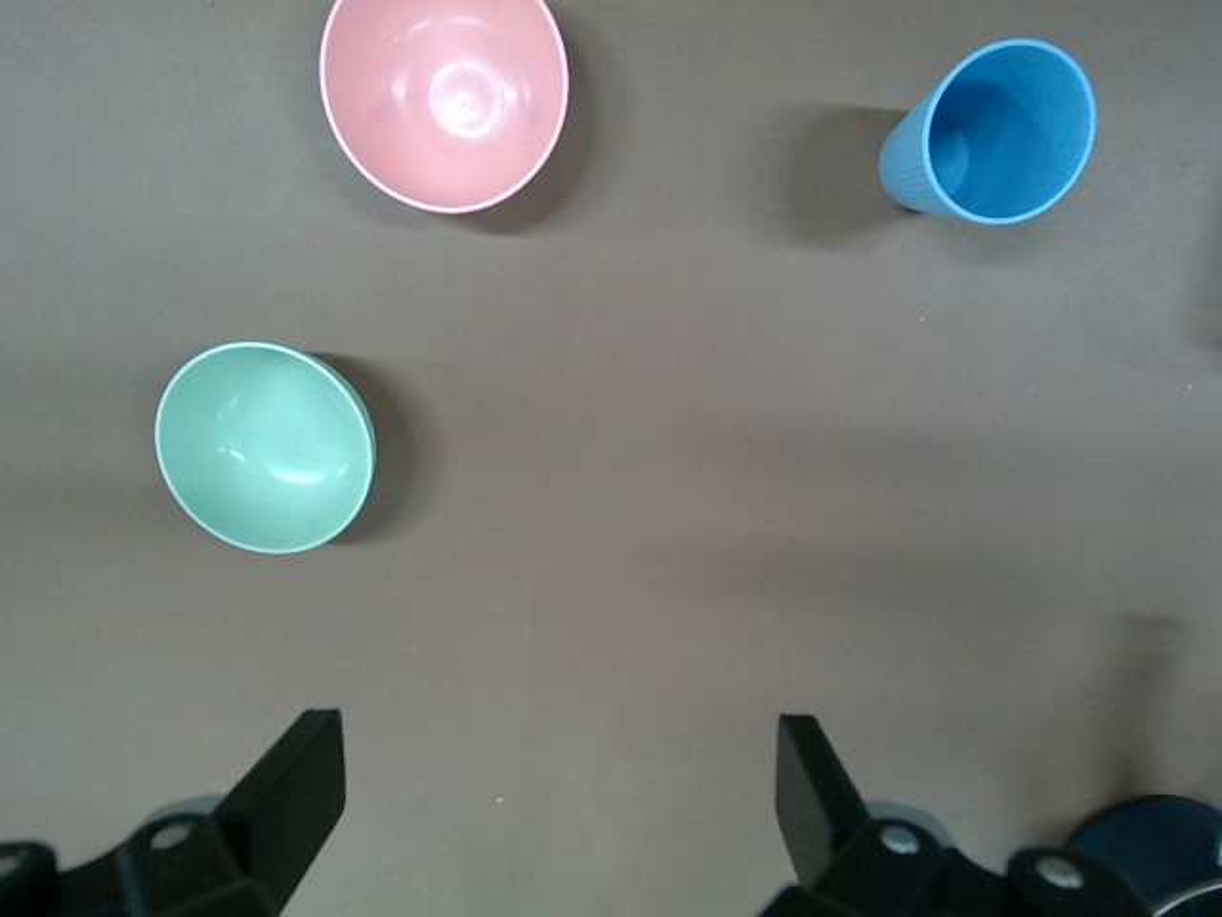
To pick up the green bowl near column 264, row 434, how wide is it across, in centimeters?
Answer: 13.2
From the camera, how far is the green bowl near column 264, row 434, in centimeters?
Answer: 49.9
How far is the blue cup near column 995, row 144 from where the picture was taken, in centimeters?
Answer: 42.2
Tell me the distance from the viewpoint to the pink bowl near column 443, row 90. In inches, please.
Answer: 17.2
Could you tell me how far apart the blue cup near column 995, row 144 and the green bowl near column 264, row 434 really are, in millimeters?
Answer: 492
